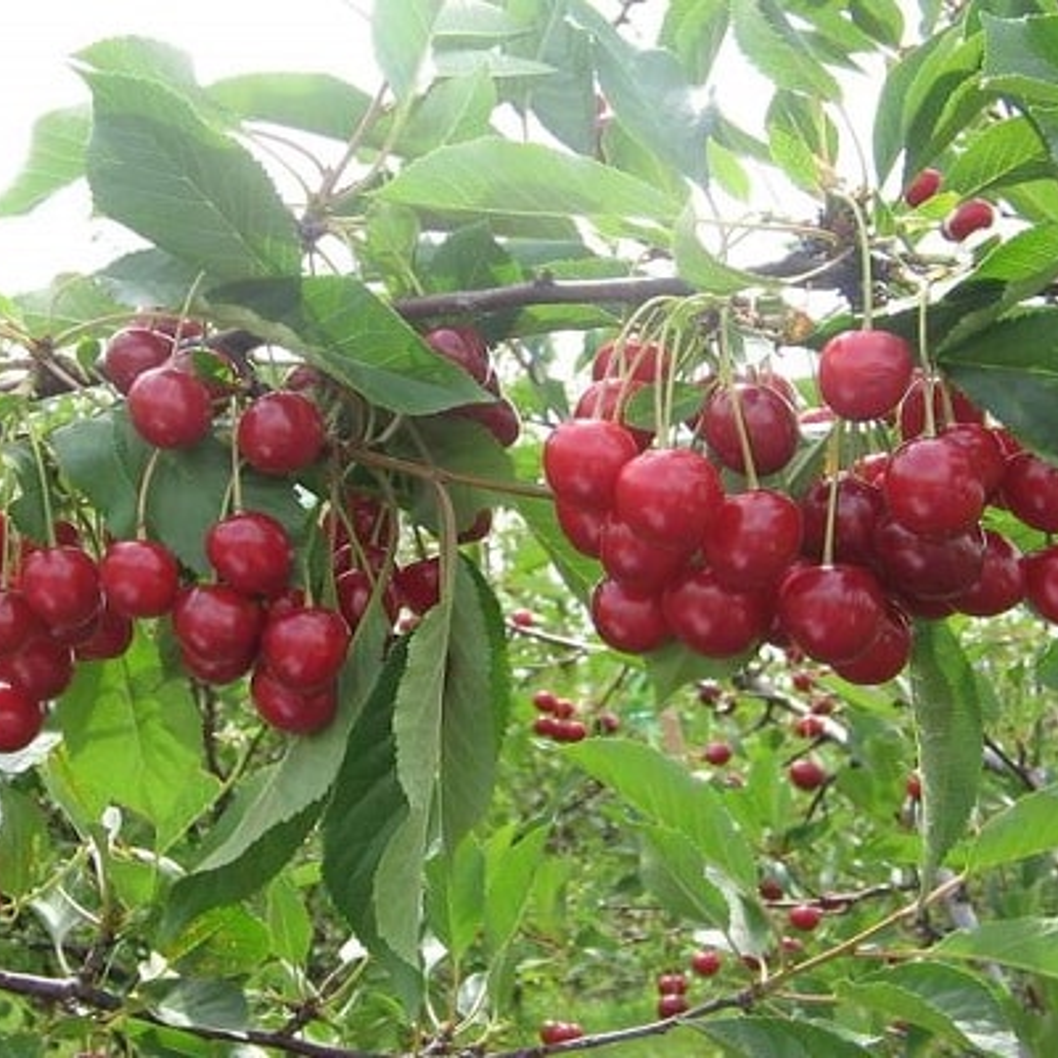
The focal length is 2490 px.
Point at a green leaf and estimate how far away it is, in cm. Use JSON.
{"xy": [525, 183], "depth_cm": 54.2}
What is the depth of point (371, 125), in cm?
60.9
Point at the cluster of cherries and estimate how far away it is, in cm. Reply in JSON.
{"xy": [821, 532], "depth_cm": 53.9}
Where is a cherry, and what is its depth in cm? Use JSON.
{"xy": [935, 488], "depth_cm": 49.7}
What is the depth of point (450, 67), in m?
0.591
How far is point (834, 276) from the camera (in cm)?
56.7
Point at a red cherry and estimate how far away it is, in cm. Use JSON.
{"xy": [670, 495], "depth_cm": 50.3}
